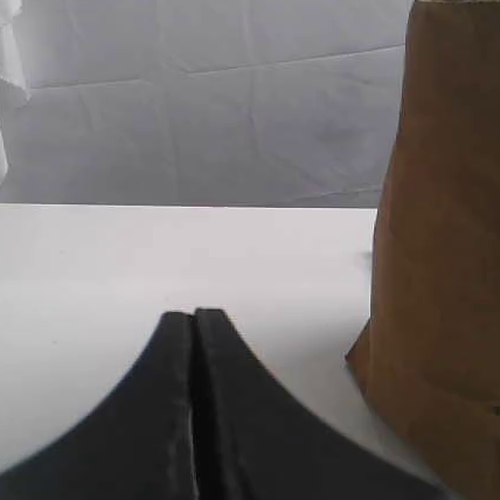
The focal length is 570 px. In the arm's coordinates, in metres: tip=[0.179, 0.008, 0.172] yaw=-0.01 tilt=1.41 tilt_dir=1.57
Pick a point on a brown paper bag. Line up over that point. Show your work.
Brown paper bag: pixel (471, 261)
Going straight down, the gripper lands: below the image
Offset right in the image ≈ 0.132 m
Offset up in the image ≈ 0.142 m
Image right, in the arm's axes = (cos(yaw), sin(yaw)) = (cos(-0.01), sin(-0.01)) = (1.000, -0.010)
Image up, in the arm's axes = (-sin(yaw), cos(yaw)) = (0.010, 1.000)
Move = offset right × image right + offset up × image up = 0.132 × (1.000, -0.010) + 0.142 × (0.010, 1.000) = (0.133, 0.141) m
Goal = tip + move = (0.179, 0.008) + (0.133, 0.141) = (0.312, 0.149) m
Distance to move = √(0.133² + 0.141²) = 0.194 m
Lined up to begin with (within 0.02 m)? 0.194 ≥ 0.02, so no
